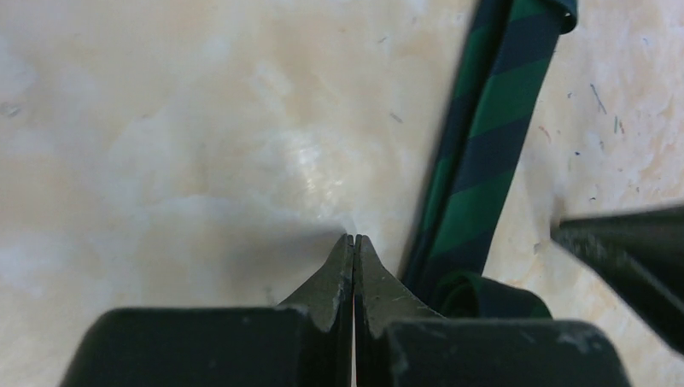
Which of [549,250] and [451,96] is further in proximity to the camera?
[549,250]

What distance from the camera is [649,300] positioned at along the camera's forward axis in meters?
0.170

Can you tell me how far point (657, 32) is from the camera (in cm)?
24.7

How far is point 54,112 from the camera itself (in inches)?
4.32

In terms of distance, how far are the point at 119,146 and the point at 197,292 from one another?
0.055m

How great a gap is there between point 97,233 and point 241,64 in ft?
0.238

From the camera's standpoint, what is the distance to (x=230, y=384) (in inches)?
1.17

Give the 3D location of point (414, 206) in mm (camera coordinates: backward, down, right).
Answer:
(-168, 6, 33)

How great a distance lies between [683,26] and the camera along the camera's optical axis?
0.858 feet

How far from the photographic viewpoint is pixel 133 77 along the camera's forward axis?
11.8cm

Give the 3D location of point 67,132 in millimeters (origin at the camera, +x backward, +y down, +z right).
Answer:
(-111, -18, -82)

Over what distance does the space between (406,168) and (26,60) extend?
135mm

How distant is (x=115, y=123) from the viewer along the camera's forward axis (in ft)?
0.382

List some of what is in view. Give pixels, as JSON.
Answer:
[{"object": "tie", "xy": [489, 146]}]

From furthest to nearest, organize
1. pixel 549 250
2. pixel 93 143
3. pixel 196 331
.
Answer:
pixel 549 250
pixel 93 143
pixel 196 331

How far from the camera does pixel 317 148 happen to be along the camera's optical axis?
14.6 centimetres

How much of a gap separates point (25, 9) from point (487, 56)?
17.3cm

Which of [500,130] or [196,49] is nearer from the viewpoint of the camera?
[196,49]
